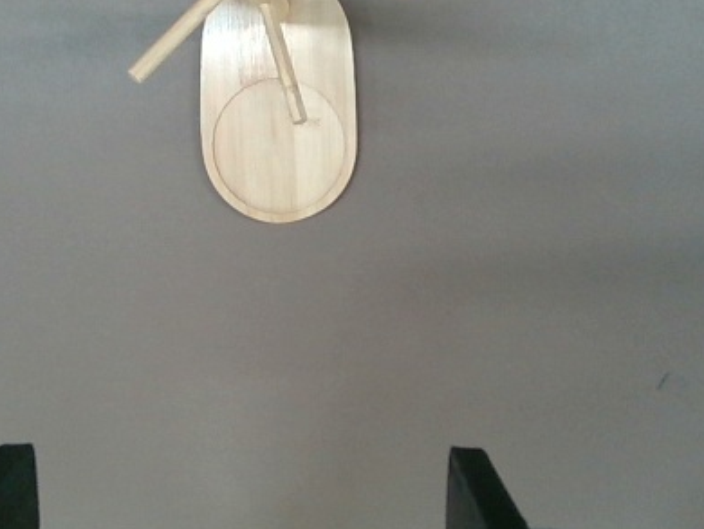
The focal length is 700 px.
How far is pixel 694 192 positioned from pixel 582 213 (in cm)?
10.0

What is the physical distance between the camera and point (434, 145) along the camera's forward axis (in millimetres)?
627

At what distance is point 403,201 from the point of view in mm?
638

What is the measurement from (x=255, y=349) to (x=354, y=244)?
0.138 metres

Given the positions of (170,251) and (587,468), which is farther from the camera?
(587,468)

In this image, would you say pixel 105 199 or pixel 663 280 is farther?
pixel 663 280

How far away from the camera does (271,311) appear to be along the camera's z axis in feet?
2.159

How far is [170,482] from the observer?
698 mm

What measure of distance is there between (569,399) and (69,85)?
54.9 cm

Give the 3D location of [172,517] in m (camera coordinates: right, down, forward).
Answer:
(-0.183, 0.256, 0.708)

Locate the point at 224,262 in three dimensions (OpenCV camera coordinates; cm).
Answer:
(-11.9, -0.2, 64.5)

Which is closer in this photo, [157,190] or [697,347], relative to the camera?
[157,190]

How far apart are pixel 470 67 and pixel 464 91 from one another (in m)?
0.021

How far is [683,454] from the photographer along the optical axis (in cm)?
71.2

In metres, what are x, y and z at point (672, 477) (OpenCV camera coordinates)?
(0.308, 0.205, 0.718)

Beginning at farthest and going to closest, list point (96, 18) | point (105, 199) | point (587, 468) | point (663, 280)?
1. point (587, 468)
2. point (663, 280)
3. point (105, 199)
4. point (96, 18)

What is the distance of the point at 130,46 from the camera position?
23.31 inches

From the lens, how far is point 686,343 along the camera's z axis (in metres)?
0.684

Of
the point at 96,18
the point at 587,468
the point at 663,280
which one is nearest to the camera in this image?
the point at 96,18

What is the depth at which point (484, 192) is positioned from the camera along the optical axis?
640 mm

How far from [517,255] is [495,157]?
0.302 feet

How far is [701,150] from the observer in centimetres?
64.0

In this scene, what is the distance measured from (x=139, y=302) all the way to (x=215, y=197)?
0.125 metres
